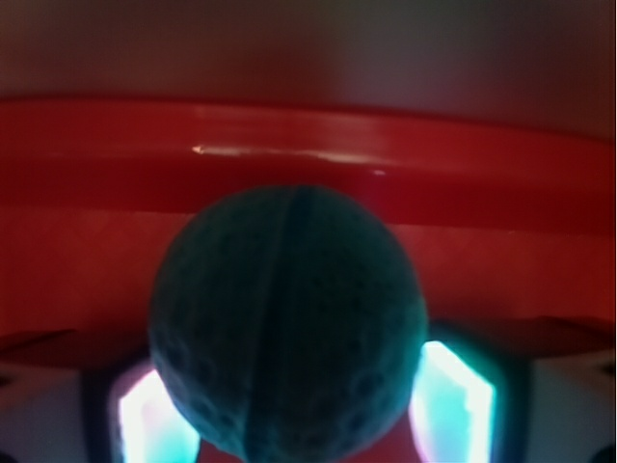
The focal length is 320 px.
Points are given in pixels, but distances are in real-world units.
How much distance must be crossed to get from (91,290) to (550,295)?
0.408 ft

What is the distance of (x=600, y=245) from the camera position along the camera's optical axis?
0.284 feet

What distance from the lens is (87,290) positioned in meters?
0.078

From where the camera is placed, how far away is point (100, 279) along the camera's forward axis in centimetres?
7.8

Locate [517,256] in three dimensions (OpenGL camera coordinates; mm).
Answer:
(62, -5, -84)

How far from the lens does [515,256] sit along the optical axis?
8.4 centimetres

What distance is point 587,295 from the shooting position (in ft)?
0.283

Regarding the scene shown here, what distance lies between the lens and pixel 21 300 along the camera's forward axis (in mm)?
76

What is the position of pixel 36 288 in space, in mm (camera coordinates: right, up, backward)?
(-66, -13, -76)

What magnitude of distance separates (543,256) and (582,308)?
0.022 meters

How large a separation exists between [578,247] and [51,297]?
5.73 inches

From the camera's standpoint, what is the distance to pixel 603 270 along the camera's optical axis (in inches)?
3.42

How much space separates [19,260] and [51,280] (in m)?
0.010

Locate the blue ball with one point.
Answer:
(286, 323)

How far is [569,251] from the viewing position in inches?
3.37

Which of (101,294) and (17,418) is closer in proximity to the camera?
(17,418)

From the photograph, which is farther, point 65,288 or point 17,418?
point 65,288
